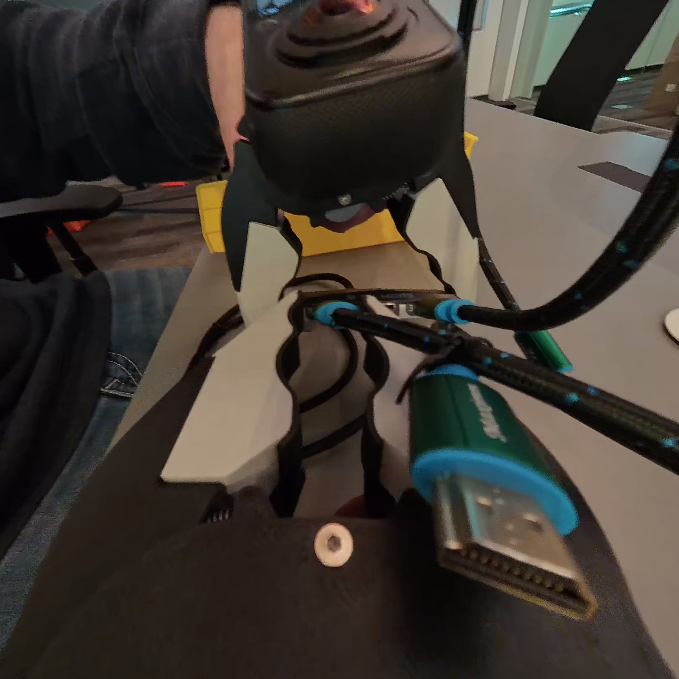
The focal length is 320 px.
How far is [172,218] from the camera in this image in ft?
7.993

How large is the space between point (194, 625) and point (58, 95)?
32.0 cm

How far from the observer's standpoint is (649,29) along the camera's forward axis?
71.8cm

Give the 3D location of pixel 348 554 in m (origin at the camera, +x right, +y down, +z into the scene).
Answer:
(0.001, 0.034, 0.051)

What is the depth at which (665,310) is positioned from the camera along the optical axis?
0.255 metres

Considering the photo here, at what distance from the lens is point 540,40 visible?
373.6cm

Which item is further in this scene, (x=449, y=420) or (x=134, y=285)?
(x=134, y=285)

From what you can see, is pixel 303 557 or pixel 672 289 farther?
pixel 672 289

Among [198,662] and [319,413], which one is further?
[319,413]

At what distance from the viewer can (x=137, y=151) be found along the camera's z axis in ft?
0.748

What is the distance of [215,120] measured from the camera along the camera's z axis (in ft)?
0.651

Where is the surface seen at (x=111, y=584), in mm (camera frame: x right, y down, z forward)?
(-33, 35, 46)

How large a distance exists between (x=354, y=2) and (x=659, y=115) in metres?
4.549

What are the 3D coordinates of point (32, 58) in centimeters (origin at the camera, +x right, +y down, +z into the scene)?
(-20.7, -18.8, 20.0)

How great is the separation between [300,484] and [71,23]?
0.326m

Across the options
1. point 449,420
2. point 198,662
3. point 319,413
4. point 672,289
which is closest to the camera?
point 198,662

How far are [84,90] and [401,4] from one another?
0.243 meters

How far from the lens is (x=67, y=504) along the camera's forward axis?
22.1 centimetres

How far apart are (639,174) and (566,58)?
0.961 meters

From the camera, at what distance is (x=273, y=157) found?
6.3 cm

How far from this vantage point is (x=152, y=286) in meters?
0.378

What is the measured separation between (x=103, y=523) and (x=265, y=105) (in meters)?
0.080

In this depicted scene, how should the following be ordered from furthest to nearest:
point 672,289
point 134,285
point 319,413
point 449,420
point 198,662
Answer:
point 134,285 → point 672,289 → point 319,413 → point 449,420 → point 198,662
